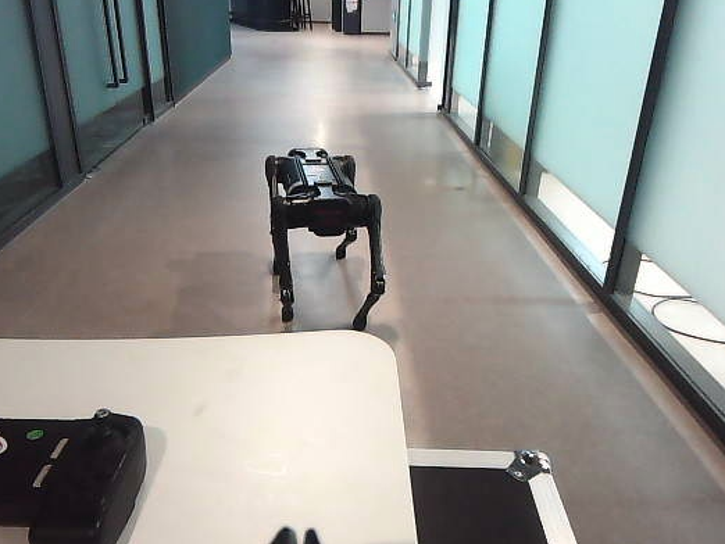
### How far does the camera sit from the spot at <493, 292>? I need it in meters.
From the viewpoint of this photo, the spot at <493, 292> is 2.25 meters away.

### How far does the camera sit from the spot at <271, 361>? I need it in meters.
From the viewpoint of this photo, the spot at <271, 361> is 0.55 meters away.

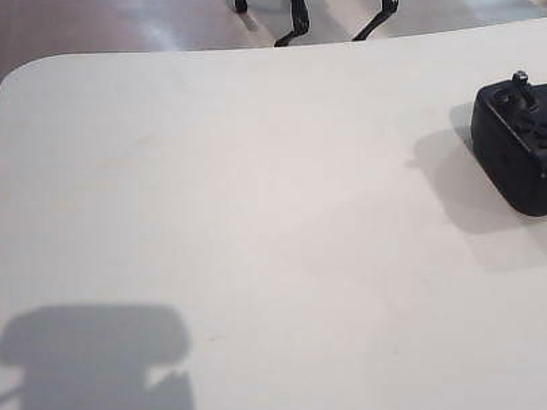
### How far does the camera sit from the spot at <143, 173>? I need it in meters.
From the viewpoint of this photo, the spot at <143, 173> is 0.42 meters away.

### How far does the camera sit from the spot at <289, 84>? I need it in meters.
From the viewpoint of this photo, the spot at <289, 84> is 0.51 meters away.

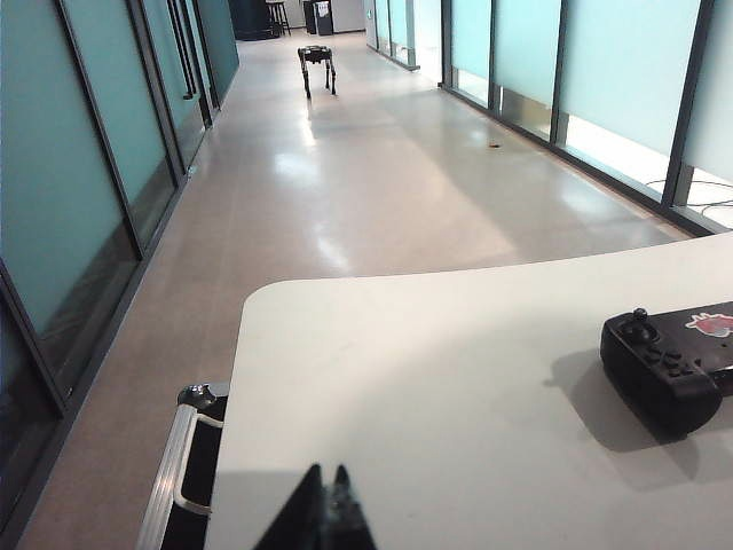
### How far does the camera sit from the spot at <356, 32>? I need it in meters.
From the viewpoint of this photo, the spot at <356, 32> is 7.05 meters away.

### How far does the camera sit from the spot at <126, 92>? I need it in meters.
From the viewpoint of this photo, the spot at <126, 92> is 2.32 meters away.

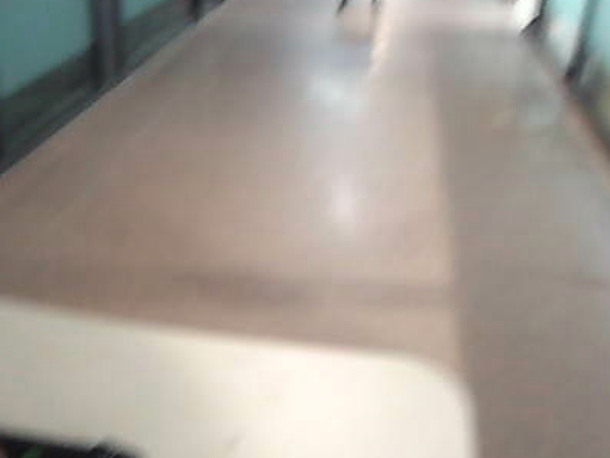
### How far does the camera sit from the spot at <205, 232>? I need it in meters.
From the viewpoint of this photo, the spot at <205, 232> is 2.12 meters away.

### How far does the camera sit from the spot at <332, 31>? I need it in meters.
From the viewpoint of this photo, the spot at <332, 31> is 4.54 meters away.

